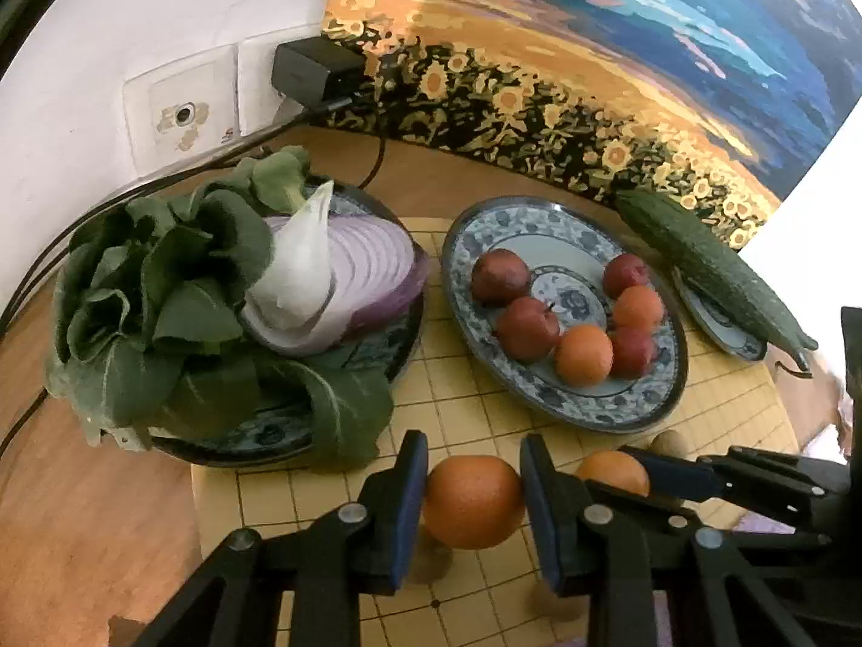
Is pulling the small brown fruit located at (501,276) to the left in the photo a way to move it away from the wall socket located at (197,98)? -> no
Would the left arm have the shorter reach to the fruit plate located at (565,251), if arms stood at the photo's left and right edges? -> no
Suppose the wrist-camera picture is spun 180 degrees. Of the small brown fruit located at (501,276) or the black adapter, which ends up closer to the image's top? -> the small brown fruit
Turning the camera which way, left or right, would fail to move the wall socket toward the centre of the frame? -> right
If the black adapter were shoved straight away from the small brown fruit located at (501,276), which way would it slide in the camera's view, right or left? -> left
